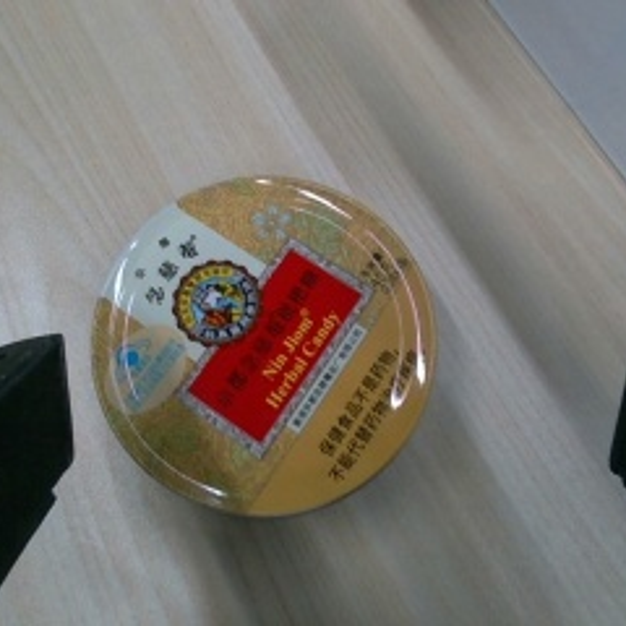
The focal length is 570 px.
**Question:** how wide is the round candy tin at column 262, row 324, more than 10 centimetres?
A) Yes
B) No
**Answer:** B

**Question:** Checking: how far is the round candy tin at column 262, row 324 from my camera right now?
A) 5.5 centimetres
B) 11.5 centimetres
**Answer:** B

